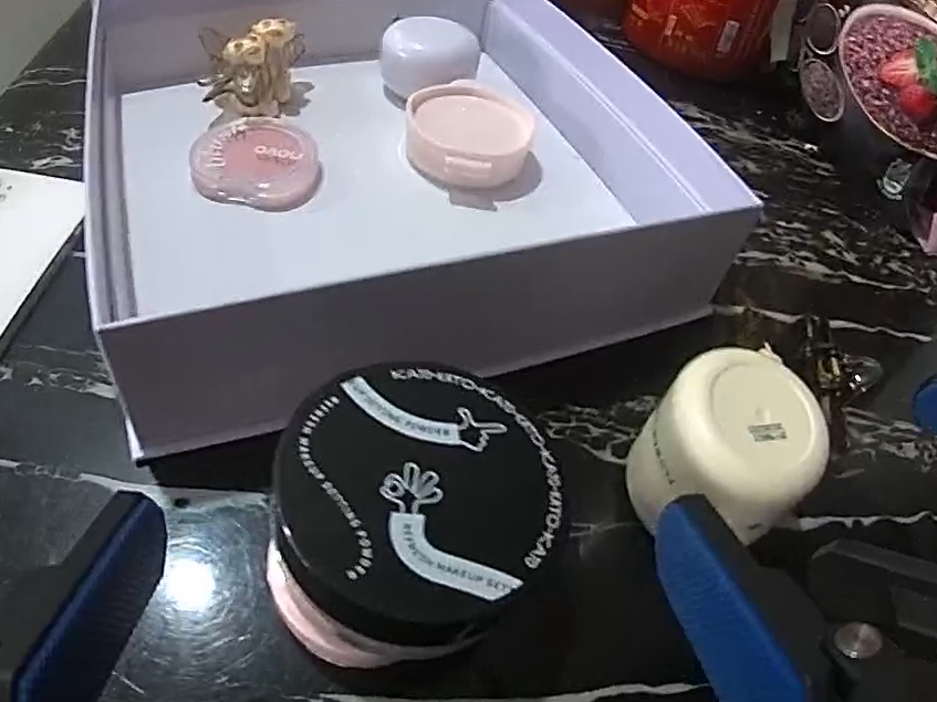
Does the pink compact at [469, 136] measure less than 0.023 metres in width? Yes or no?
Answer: no
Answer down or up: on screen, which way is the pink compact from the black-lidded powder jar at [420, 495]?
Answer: up
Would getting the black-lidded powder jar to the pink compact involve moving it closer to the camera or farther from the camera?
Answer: farther
